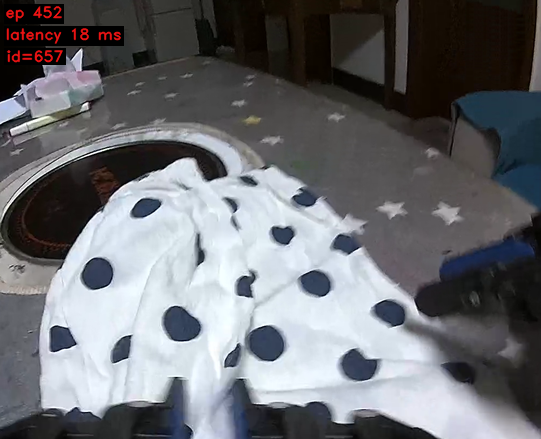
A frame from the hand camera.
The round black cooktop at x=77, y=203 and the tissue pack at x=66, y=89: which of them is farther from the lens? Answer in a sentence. When the round black cooktop at x=77, y=203 and the tissue pack at x=66, y=89 are compared by camera distance, the farther is the tissue pack.
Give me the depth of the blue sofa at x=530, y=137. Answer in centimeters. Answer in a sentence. Seen from the camera, the blue sofa at x=530, y=137 lies at a depth of 103.7 cm.
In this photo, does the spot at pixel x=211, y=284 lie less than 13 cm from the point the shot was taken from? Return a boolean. False
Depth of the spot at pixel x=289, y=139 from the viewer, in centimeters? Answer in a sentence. From the lens, the spot at pixel x=289, y=139 is about 45.0 cm away.
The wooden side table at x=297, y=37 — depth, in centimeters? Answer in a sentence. The range from the camera to the wooden side table at x=297, y=37 is 204.1 cm.
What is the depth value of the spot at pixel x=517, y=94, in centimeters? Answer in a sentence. The estimated depth of the spot at pixel x=517, y=94 from the camera is 112.9 cm.
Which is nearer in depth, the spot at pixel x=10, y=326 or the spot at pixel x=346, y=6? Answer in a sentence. Between the spot at pixel x=10, y=326 and the spot at pixel x=346, y=6, the one that comes first in depth is the spot at pixel x=10, y=326.
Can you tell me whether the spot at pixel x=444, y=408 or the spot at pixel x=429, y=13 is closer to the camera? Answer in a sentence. Comparing how far the spot at pixel x=444, y=408 and the spot at pixel x=429, y=13 are from the camera, the nearer is the spot at pixel x=444, y=408.
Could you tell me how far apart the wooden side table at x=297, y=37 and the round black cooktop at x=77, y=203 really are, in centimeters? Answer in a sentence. Taking depth into account, the wooden side table at x=297, y=37 and the round black cooktop at x=77, y=203 are 197.6 cm apart.
